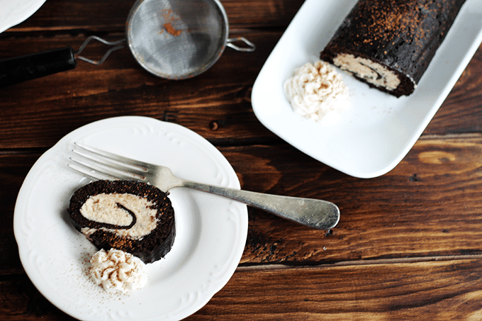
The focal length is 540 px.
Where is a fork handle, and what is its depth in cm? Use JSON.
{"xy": [281, 205], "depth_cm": 37.8}
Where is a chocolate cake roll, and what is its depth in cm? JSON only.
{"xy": [125, 217], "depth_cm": 37.4}
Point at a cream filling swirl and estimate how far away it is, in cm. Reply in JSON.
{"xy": [120, 214], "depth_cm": 37.4}
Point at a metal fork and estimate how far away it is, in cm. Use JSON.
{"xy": [170, 181], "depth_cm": 37.9}
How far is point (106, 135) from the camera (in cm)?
38.3
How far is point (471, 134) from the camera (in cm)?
42.4
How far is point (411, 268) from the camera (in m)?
0.396
